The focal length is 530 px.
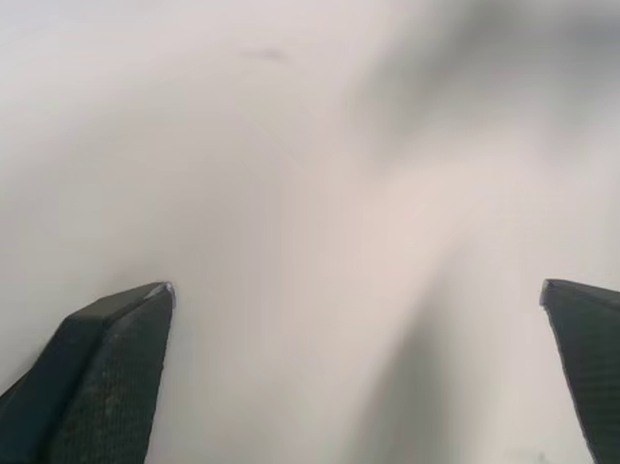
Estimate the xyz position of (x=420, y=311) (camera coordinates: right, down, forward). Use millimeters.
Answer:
(26, 19, 126)

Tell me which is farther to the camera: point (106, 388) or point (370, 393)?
point (370, 393)

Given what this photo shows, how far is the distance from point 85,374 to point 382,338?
0.232ft

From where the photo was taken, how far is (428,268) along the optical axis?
0.13 m

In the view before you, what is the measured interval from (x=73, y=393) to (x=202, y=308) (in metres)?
0.04

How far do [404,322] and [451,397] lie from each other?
0.82 inches

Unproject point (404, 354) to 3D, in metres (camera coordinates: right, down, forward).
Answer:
(0.022, 0.028, 0.120)

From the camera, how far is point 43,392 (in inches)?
2.40

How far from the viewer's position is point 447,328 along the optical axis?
12.7cm

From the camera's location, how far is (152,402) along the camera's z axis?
8.4 cm

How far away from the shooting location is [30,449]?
0.06 meters

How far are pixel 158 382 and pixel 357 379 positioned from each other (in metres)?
0.04

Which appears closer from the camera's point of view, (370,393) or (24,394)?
(24,394)

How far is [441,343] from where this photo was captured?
12.5cm

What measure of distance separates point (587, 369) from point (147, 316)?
71 mm

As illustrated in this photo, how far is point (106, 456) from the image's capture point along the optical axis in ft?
0.23

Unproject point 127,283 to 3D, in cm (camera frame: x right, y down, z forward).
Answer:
(-3.2, 0.9, 9.2)

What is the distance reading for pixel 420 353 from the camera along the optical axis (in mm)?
122

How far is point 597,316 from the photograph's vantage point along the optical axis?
0.264 ft
